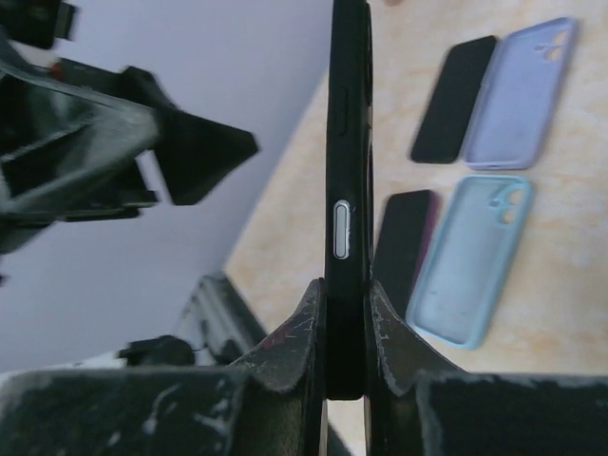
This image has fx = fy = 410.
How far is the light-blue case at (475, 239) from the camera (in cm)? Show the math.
Physical size ~ 15.2 cm
Edge pixels: (440, 338), (498, 176)
Size in the image = sqrt((498 - 440)**2 + (338 - 176)**2) = 172 px
Depth = focal length * physical size / size in the image = 410 * 15.2 / 172 = 36.2 cm
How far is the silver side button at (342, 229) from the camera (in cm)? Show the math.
Physical size ~ 1.8 cm
Edge pixels: (342, 200), (342, 258)
Size in the image = 258 - 200 = 58 px
Depth = focal length * physical size / size in the image = 410 * 1.8 / 58 = 12.7 cm
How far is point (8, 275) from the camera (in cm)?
61.0
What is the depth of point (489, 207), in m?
0.36
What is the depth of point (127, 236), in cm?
68.5
